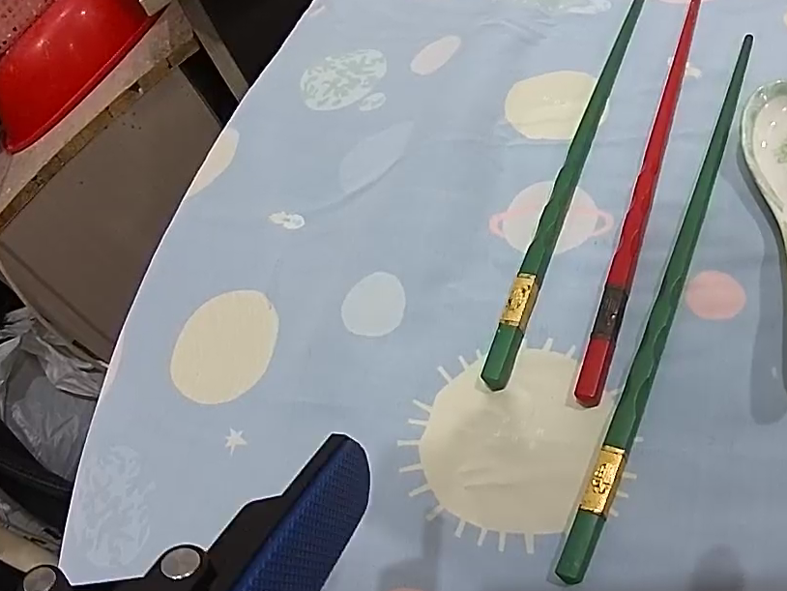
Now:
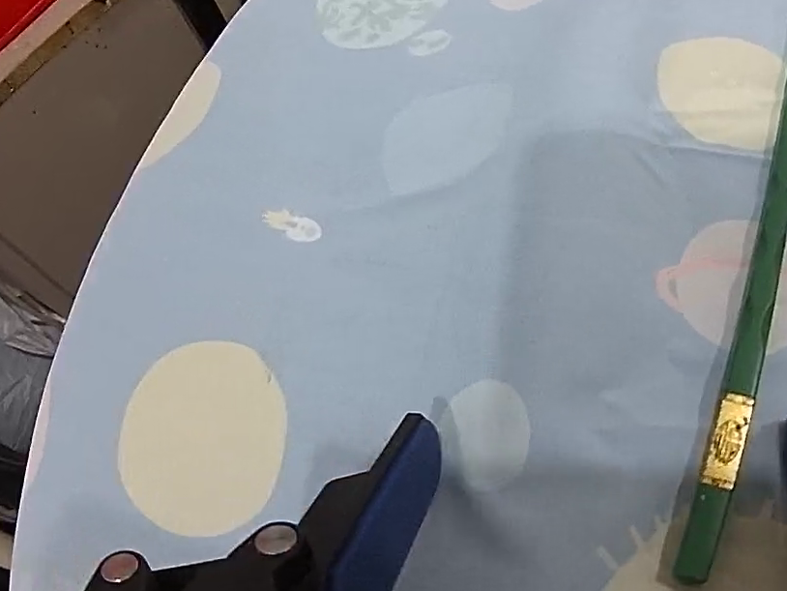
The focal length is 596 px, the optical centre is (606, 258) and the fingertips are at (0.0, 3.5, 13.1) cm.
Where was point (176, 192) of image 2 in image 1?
[210, 212]
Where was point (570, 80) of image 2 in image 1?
[446, 114]
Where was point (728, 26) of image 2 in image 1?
[562, 63]
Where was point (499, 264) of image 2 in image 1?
[397, 222]
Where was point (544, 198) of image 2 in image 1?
[427, 184]
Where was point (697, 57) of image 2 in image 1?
[535, 88]
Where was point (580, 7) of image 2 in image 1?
[460, 67]
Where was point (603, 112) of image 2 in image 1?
[462, 130]
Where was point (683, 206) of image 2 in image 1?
[511, 178]
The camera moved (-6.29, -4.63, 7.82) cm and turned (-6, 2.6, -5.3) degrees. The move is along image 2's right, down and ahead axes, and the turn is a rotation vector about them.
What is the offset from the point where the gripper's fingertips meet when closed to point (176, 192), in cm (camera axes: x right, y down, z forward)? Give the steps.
Same point in image 1: (210, 212)
Lens distortion: too large to triangulate
Depth ~ 15.5 cm
Right of the camera ~ -13.9 cm
Down from the camera ~ -2.1 cm
From the fingertips = (right, down, depth) - fingertips = (-13.9, -2.1, 15.5) - (0.0, 3.5, 13.1) = (-13.9, -5.6, 2.4) cm
If I closed now, would that point be between the fingertips? no
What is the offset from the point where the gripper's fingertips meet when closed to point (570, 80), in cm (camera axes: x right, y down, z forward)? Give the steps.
Same point in image 1: (446, 114)
Lens distortion: small
Corrected for the turn = (446, 114) rotated by (6, -2.6, 5.3) degrees = (428, 27)
Parallax in x = 428 - 570 = -142 px
Pixels from centre = 428 - 606 = -178 px
Depth = (focal length * move right - pixels from centre * move ahead) / parallax = (596 * (-6.29) - (-178) * 7.82) / (-142) = (-3748.84 - (-1391.96)) / (-142) = -2356.88 / (-142) = 16.6 cm
Right of the camera = (x - centre x) * depth / focal length = (570 - 606) * 16.6 / 596 = -1.0 cm
Down from the camera = (y - centre y) * depth / focal length = (80 - 258) * 16.6 / 596 = -5.0 cm
From the fingertips = (right, down, depth) - fingertips = (-1.0, -5.0, 16.6) - (0.0, 3.5, 13.1) = (-1.0, -8.5, 3.5) cm
If I closed now, would that point be between the fingertips? no
